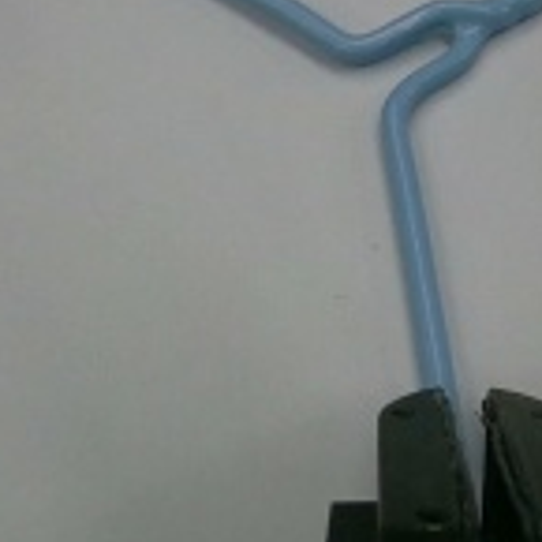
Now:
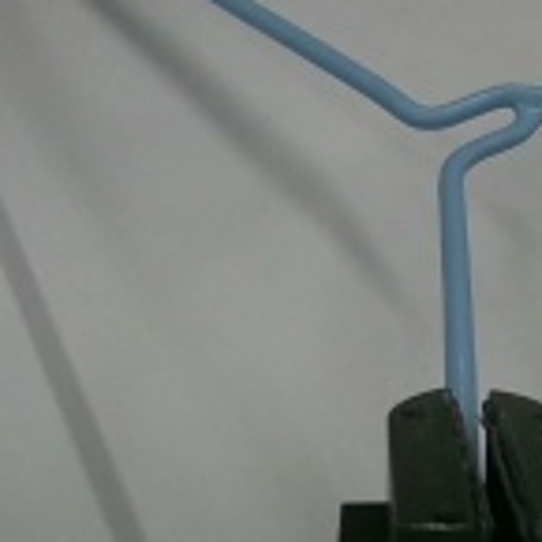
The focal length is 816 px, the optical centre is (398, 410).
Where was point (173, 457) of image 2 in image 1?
[43, 402]
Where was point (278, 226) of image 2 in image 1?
[156, 73]
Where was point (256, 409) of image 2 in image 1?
[145, 324]
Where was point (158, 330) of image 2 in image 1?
[11, 236]
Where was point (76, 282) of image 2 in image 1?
out of view
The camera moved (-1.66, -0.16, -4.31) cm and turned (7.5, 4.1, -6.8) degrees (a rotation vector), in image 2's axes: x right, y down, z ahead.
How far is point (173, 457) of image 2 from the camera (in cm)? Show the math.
In image 1: (43, 402)
Lens distortion: small
With the camera's turn undone = (43, 402) rotated by (-7.5, -4.1, 6.8) degrees = (-33, 463)
Shift in x = -33 - 173 = -206 px
Pixels from centre = -33 - 398 = -431 px
Depth = (focal length * move right - pixels from centre * move ahead) / shift = (816 * (-1.66) - (-431) * (-4.31)) / (-206) = (-1354.56 - 1857.61) / (-206) = -3212.17 / (-206) = 15.6 cm
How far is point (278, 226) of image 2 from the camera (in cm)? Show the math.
In image 1: (156, 73)
Lens distortion: small
With the camera's turn undone = (156, 73) rotated by (-7.5, -4.1, 6.8) degrees = (139, 158)
Shift in x = 139 - 278 = -139 px
Pixels from centre = 139 - 398 = -259 px
Depth = (focal length * move right - pixels from centre * move ahead) / shift = (816 * (-1.66) - (-259) * (-4.31)) / (-139) = (-1354.56 - 1116.29) / (-139) = -2470.85 / (-139) = 17.8 cm
